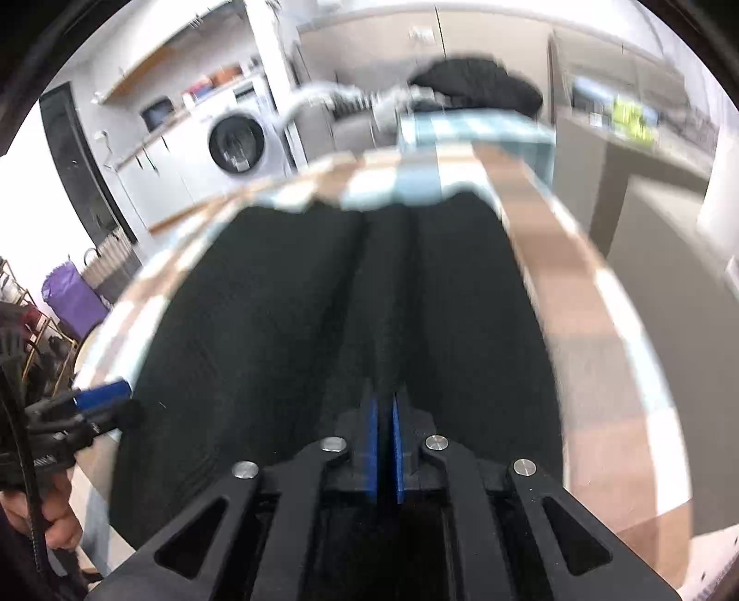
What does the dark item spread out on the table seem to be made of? Soft black fabric.
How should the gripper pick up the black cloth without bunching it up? Pinch it lightly by an edge or corner and lift slowly, ideally with a second gripper holding the other side.
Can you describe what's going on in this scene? A gripper is reaching over a piece of black cloth laid out on a table with a checked covering, and a hand holding another gripper-like device is visible at the left. Behind the table there is a sofa with clothes piled on it, and a front-loading washing machine stands beside white cabinets. The room looks like a lived-in home.
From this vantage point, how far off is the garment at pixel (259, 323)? 18.5 cm
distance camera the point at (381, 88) 152.6 cm
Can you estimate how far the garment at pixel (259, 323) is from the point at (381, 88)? 212.3 cm
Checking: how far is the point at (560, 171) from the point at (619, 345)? 85.5 cm
